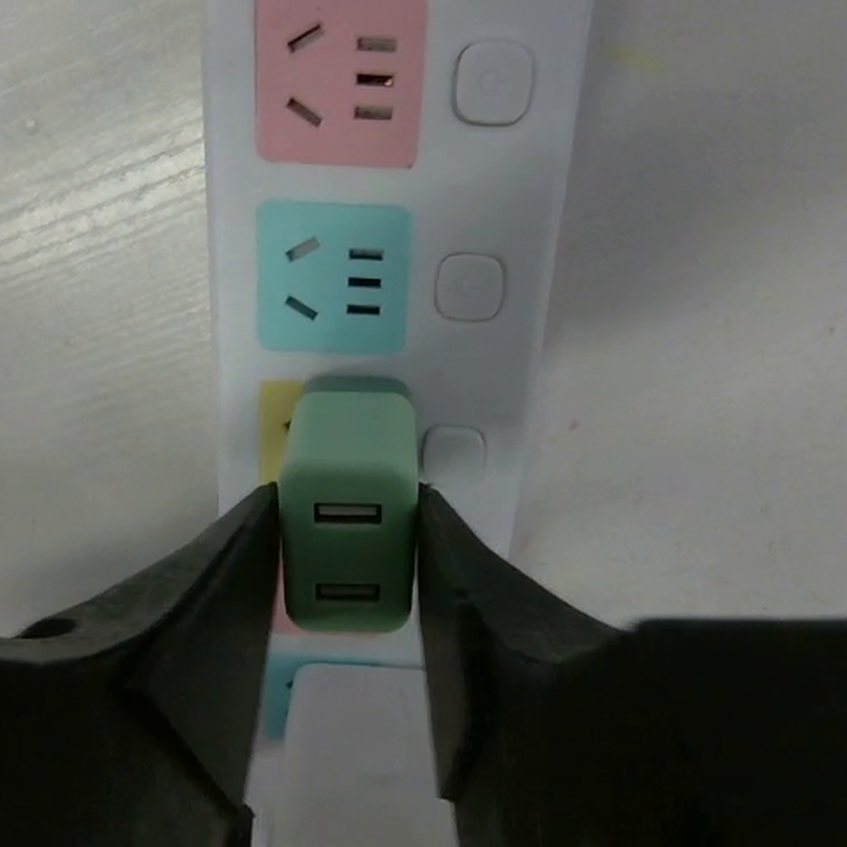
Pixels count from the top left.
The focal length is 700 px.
Query: As the frame is displayed, does the white power strip at (392, 228) sit down or up from the green plug at (348, 532)?
Options: up | down
Result: up
Query: Does the green plug at (348, 532) span more than 0.01m in width?
Options: Yes | No
Result: Yes
